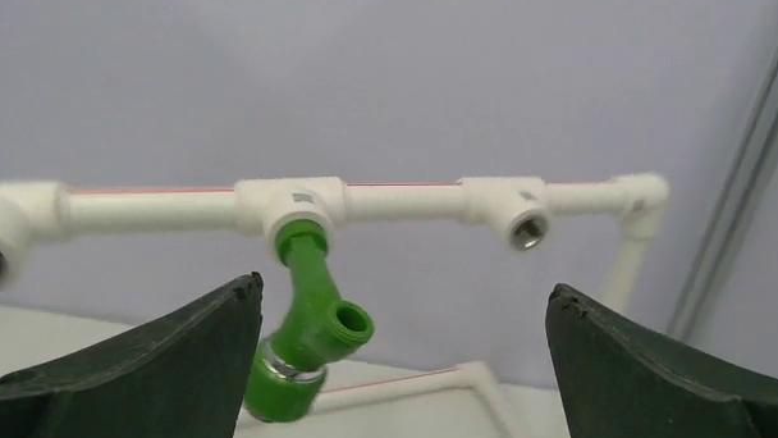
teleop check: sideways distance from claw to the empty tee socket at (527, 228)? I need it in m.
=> 0.080 m to the right
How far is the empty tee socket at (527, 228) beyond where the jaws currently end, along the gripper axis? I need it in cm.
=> Approximately 13.2 cm
